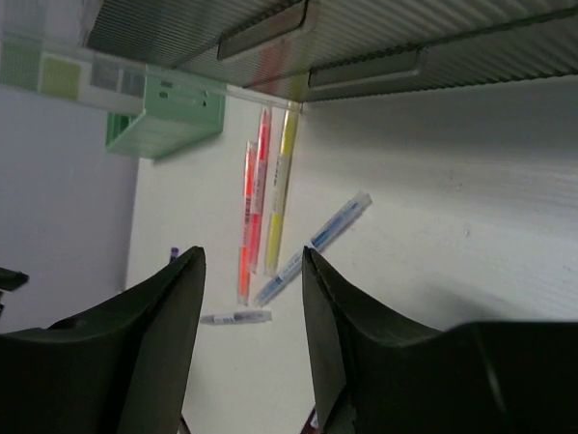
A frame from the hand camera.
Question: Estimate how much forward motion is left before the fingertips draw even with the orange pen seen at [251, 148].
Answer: 20.0 cm

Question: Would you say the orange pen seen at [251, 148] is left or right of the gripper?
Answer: left

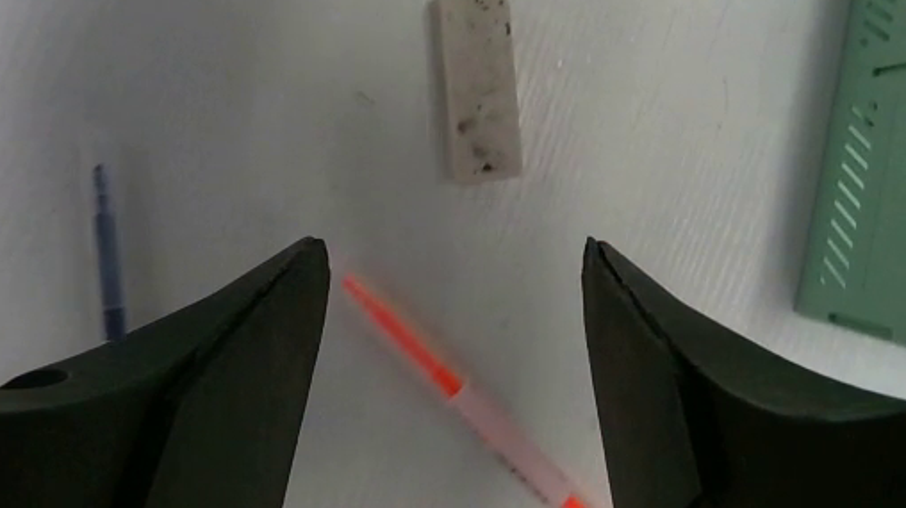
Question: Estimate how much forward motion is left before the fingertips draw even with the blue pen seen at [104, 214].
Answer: 2.7 cm

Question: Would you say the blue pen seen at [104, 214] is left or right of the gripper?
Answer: left

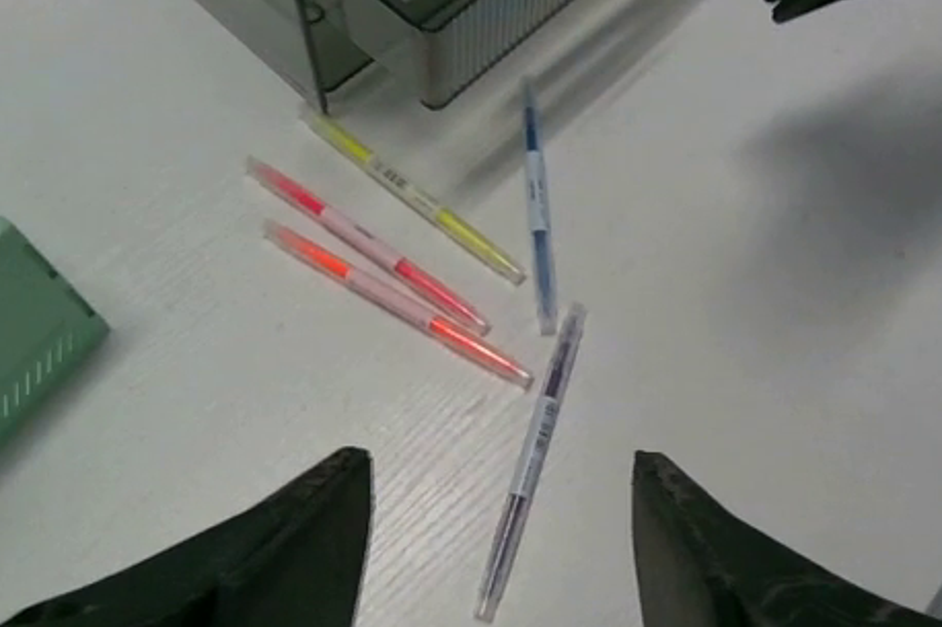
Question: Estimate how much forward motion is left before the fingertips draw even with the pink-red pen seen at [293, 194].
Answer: 24.8 cm

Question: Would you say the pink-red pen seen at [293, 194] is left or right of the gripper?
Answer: left

